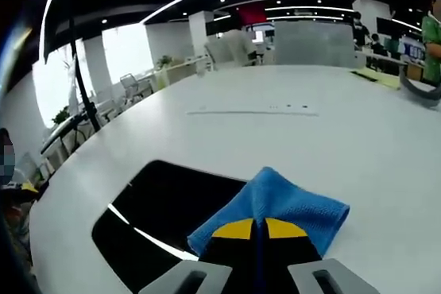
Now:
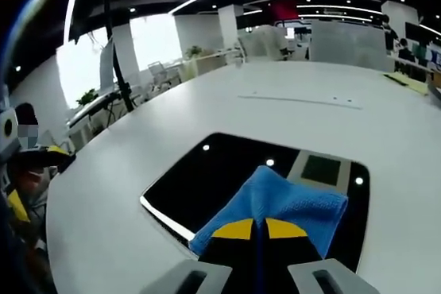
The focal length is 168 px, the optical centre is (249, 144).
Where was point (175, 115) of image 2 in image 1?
[129, 138]
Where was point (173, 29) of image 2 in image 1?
[145, 38]
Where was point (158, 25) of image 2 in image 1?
[130, 36]
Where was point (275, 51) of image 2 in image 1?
[243, 56]
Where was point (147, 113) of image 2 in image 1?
[108, 135]
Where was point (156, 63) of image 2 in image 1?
[128, 76]
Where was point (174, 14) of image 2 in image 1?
[145, 24]
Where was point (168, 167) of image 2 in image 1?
[116, 200]
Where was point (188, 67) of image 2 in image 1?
[159, 77]
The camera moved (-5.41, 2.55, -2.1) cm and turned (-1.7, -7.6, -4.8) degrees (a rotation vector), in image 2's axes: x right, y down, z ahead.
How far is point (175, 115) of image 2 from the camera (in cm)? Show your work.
Same point in image 1: (129, 138)
Lens distortion: too large to triangulate
Depth ≈ 38.4 cm
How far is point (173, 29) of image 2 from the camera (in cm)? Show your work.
Same point in image 1: (145, 38)
Lens distortion: too large to triangulate
Depth ≈ 400.6 cm
